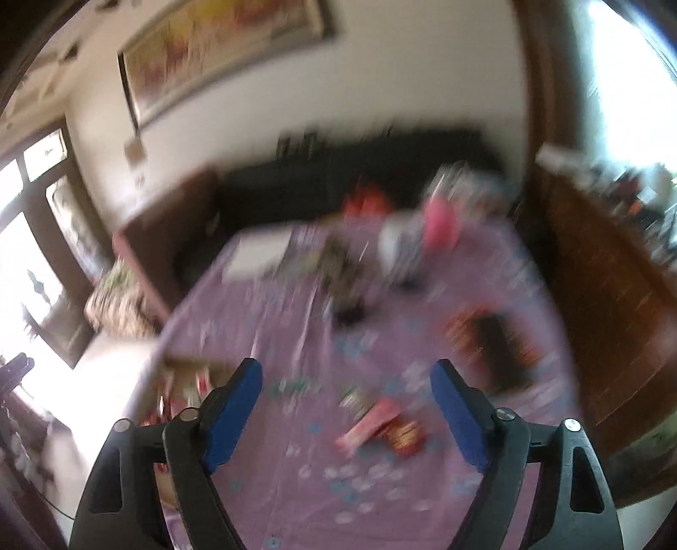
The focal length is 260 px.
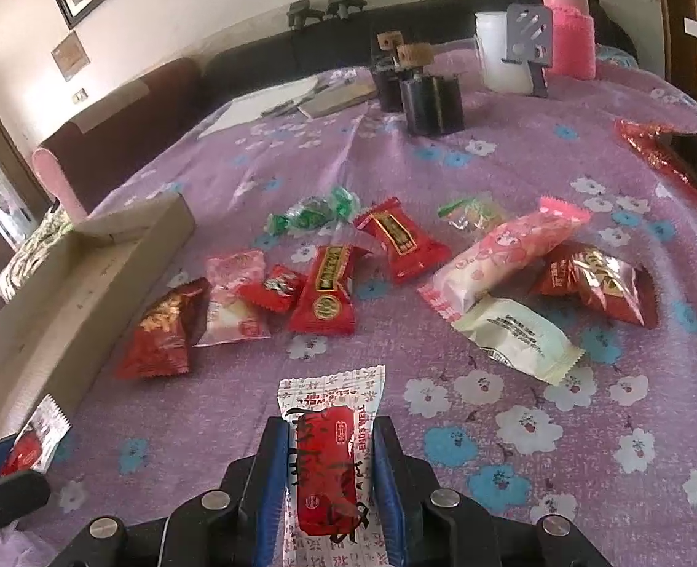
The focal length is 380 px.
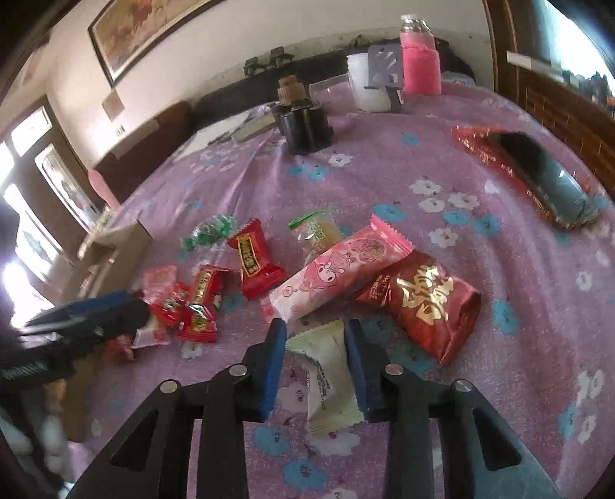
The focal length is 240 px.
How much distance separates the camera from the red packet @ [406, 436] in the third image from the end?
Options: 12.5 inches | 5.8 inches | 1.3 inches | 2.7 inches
12.5 inches
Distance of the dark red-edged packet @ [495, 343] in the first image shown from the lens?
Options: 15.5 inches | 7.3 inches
15.5 inches
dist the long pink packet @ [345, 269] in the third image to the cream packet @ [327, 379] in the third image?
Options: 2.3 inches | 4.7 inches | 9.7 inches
2.3 inches
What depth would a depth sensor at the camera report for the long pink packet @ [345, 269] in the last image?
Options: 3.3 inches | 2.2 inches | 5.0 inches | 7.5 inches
5.0 inches
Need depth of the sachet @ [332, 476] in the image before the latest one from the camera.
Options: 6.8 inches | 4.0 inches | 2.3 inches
4.0 inches
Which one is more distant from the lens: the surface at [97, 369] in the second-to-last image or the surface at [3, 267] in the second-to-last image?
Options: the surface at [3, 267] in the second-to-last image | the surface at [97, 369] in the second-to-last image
the surface at [3, 267] in the second-to-last image
